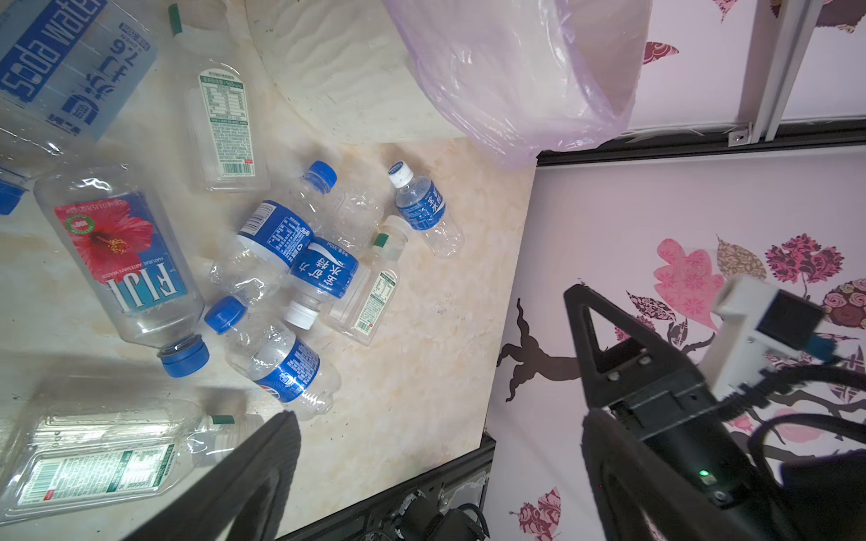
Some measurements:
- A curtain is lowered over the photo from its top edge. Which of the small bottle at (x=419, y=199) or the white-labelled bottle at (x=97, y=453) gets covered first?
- the small bottle
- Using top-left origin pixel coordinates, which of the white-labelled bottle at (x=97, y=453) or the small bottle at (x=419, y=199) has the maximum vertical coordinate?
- the white-labelled bottle
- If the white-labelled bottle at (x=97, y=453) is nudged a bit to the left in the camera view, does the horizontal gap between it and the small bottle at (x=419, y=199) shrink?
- no
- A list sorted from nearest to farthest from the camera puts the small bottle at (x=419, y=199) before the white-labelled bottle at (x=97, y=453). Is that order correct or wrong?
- wrong
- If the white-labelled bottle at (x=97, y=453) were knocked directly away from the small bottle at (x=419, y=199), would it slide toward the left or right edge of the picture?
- left
